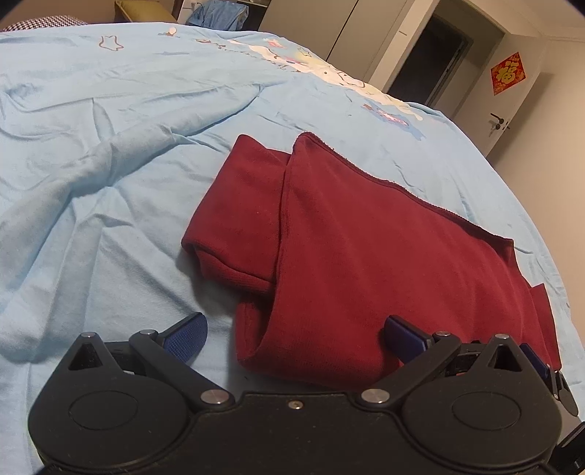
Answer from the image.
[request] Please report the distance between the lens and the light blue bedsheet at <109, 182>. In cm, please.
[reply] approximately 15.3 centimeters
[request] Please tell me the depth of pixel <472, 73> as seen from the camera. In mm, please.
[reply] approximately 2576 millimeters
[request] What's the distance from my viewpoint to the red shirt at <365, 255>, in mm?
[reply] approximately 198 millimeters
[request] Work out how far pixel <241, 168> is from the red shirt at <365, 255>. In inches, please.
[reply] approximately 4.7 inches
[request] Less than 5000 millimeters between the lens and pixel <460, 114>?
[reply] yes
